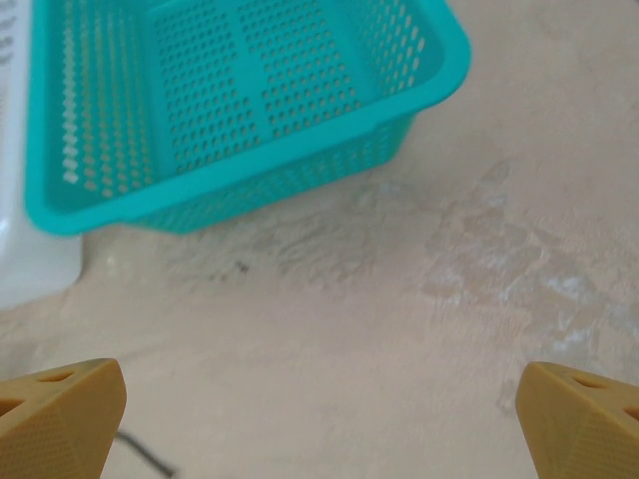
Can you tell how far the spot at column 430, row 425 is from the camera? approx. 23.6 centimetres
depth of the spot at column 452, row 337 approx. 25.2 centimetres
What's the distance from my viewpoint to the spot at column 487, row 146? approx. 29.6 centimetres
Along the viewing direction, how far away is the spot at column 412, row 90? approx. 20.1 centimetres
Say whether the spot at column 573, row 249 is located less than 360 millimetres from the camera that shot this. yes
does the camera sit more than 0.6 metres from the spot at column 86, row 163 no
